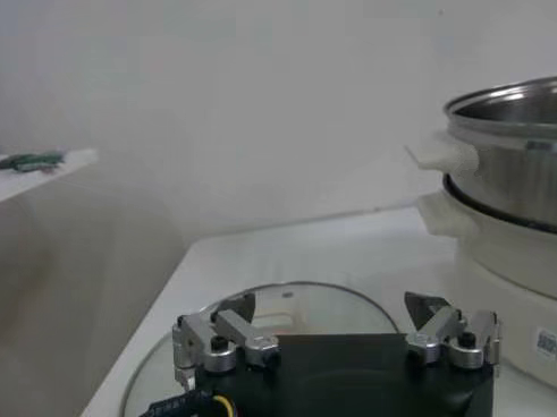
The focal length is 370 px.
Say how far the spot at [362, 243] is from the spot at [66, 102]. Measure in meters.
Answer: 0.560 m or so.
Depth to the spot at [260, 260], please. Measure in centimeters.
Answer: That's 60.5 cm.
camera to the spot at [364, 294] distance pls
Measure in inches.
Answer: 18.2 in, roughly.
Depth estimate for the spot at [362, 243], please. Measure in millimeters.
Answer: 592 mm from the camera.
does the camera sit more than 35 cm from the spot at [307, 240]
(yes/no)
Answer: yes
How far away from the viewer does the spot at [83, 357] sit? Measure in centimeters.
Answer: Roughly 88.0 cm from the viewpoint.
